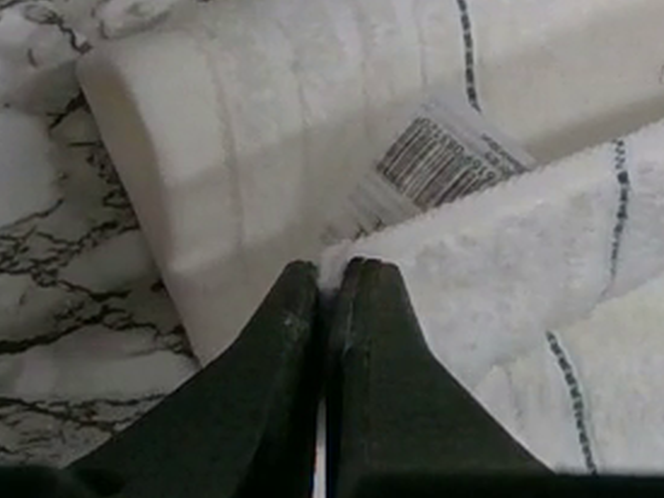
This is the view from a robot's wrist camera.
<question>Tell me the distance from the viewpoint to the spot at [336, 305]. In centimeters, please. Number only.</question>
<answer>12.8</answer>
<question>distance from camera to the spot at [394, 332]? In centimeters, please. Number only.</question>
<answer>11.4</answer>
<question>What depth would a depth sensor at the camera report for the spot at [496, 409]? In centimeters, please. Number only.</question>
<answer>23.2</answer>
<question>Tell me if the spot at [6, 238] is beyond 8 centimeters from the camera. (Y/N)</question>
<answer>Y</answer>
